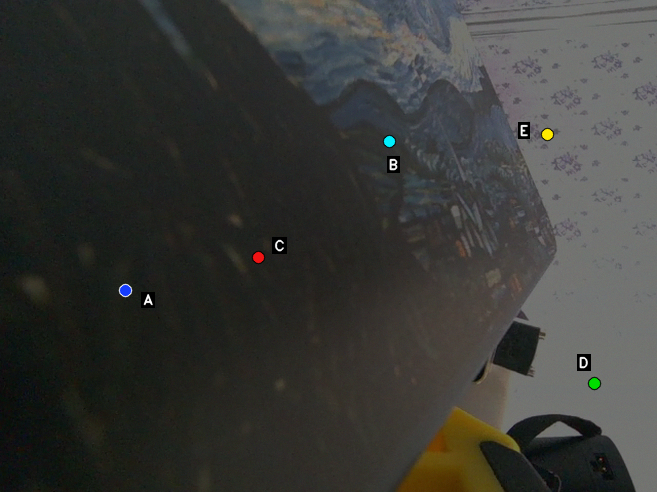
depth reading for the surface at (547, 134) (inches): 27.9
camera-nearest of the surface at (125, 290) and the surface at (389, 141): surface at (125, 290)
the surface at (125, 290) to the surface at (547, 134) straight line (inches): 31.8
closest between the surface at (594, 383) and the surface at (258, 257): surface at (258, 257)
